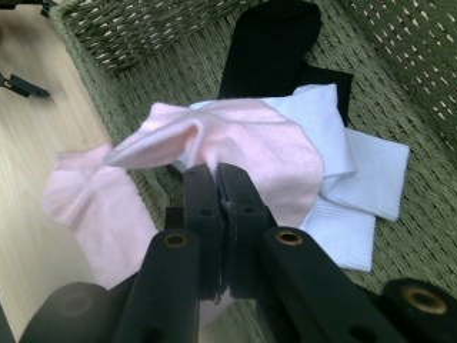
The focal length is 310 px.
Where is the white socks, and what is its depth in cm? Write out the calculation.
Pixel: (367, 165)
Edges: (324, 84), (372, 252)
Span in the image = √((372 − 324)² + (252 − 84)²) = 175 px
Actual span ≈ 15.0 cm
Distance = focal length × actual span ÷ span in the image = 310 × 15.0 ÷ 175 = 26.6 cm
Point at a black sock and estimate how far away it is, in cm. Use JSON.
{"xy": [272, 43], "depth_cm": 29.4}
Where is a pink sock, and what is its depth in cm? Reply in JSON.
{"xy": [240, 140], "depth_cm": 13.4}
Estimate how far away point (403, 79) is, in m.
0.287
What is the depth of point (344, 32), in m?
0.302
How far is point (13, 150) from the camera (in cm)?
33.0
